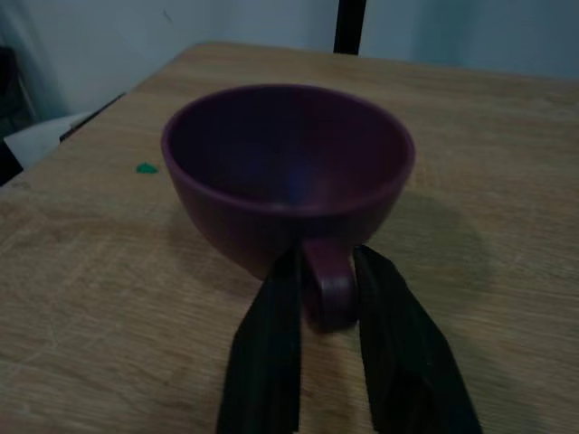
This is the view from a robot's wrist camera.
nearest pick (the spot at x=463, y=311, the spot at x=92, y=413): The spot at x=92, y=413.
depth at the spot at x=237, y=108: 7in.
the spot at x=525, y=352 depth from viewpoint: 5in.
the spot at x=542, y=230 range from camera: 7in.
